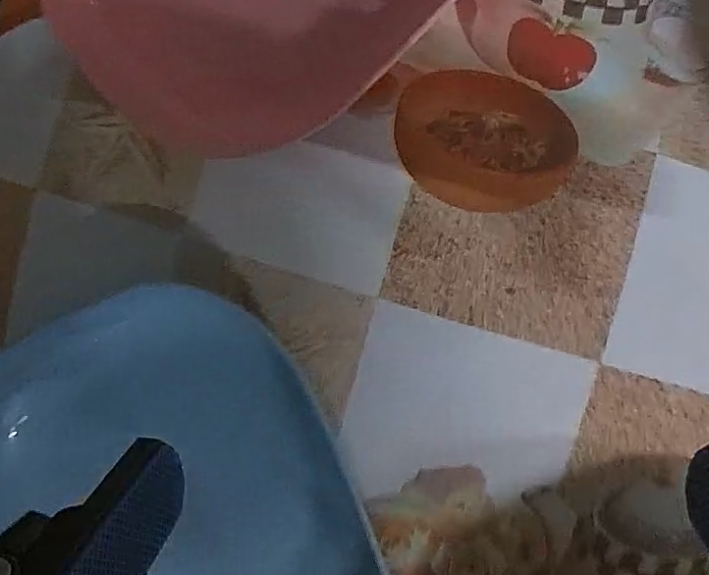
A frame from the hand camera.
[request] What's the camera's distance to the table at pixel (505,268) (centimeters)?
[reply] Its depth is about 17.1 cm.
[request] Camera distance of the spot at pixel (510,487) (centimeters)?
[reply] I'd estimate 17.1 cm.
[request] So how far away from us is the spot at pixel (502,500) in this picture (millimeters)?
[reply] Maybe 172 mm.
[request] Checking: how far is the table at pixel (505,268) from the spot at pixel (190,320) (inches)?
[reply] Best guess: 4.0 in.
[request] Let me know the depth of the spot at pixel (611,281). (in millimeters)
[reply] About 163 mm.
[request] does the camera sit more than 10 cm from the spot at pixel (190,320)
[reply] yes
